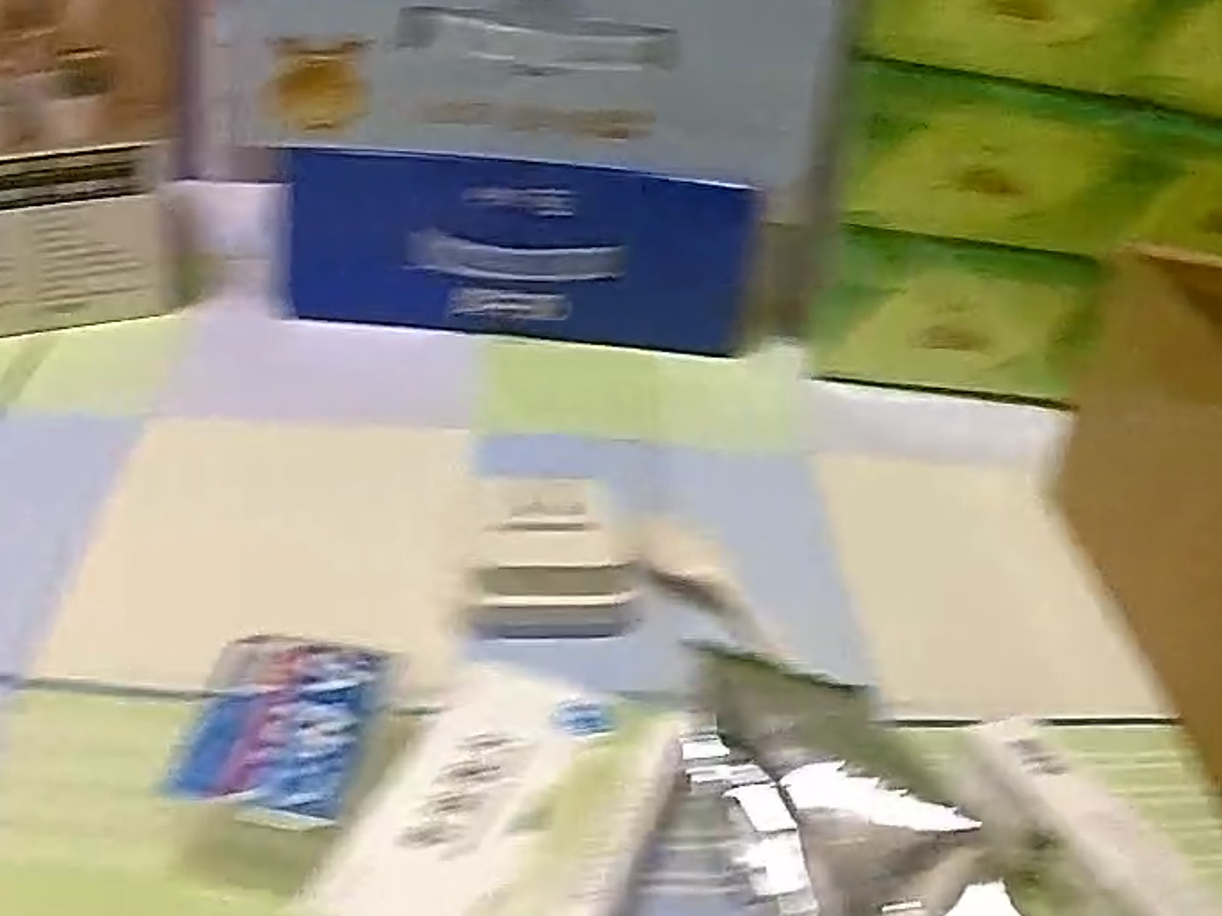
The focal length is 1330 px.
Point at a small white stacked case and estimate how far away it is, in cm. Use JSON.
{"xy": [543, 562], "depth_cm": 44.7}
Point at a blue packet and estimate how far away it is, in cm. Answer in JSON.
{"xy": [283, 731], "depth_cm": 36.5}
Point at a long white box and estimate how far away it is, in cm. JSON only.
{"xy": [1130, 856], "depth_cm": 35.6}
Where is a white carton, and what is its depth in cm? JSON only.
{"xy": [36, 127], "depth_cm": 51.6}
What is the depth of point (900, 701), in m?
0.459
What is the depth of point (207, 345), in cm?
58.7
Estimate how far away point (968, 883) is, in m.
0.331
